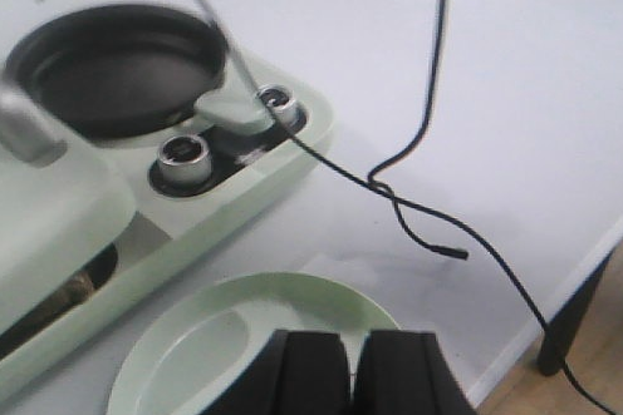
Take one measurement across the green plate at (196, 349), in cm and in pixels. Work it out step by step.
Physical size ≈ 16.3 cm
Edge pixels: (109, 400), (358, 292)
Size in pixels = √((358 - 109)² + (400 - 292)²) = 271 px
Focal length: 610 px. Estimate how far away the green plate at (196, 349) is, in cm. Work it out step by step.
Depth = focal length · physical size / size in pixels = 610 · 16.3 / 271 = 36.7 cm
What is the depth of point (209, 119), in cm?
41.8
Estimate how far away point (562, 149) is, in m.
0.551
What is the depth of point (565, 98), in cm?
60.3
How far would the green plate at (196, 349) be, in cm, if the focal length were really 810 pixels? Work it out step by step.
Depth = focal length · physical size / size in pixels = 810 · 16.3 / 271 = 48.7 cm
